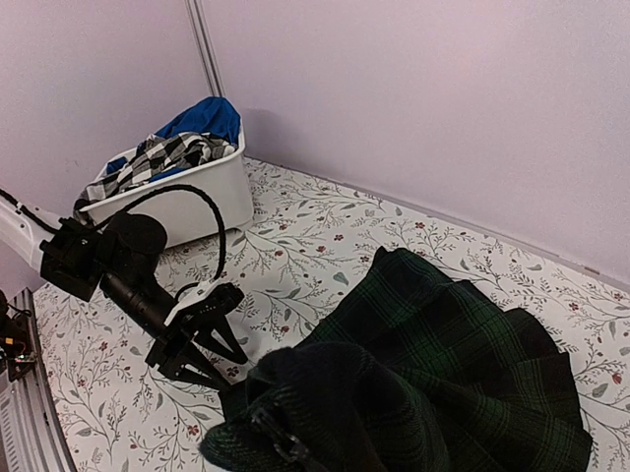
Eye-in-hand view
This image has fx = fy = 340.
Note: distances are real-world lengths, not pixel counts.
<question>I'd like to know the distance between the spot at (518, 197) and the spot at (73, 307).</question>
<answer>roughly 86.0 cm</answer>
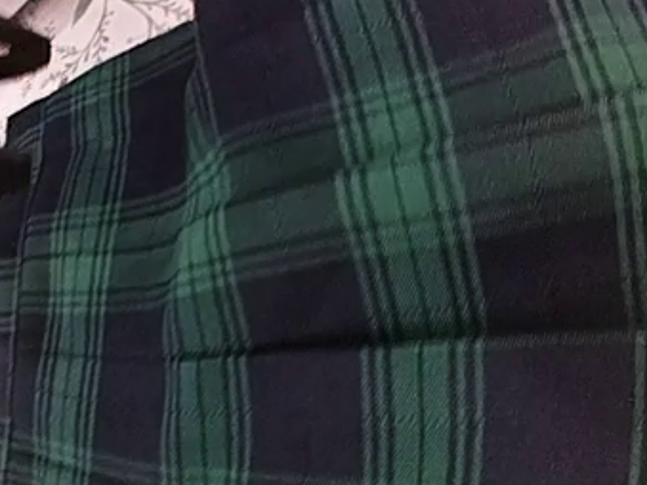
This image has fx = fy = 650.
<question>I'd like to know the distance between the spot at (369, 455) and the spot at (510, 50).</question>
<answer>roughly 13.8 cm</answer>
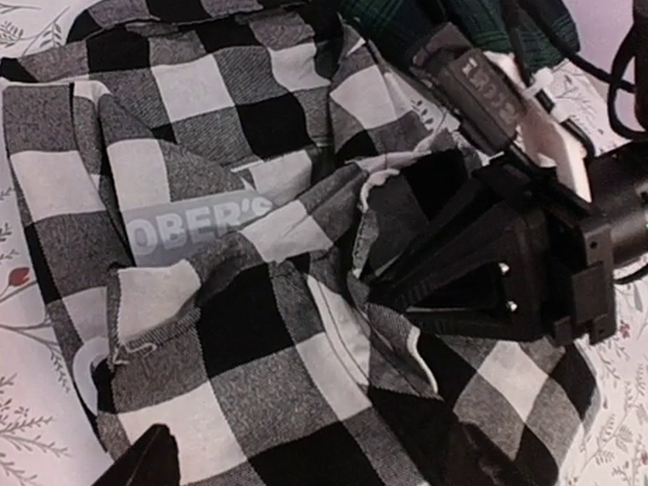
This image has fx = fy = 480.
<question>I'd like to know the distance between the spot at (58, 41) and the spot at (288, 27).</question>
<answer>roughly 15.2 cm</answer>
